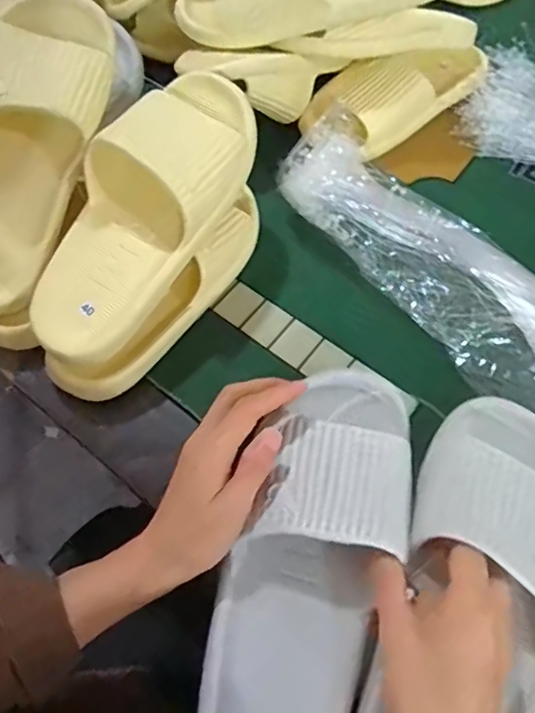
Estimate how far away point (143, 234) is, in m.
0.404
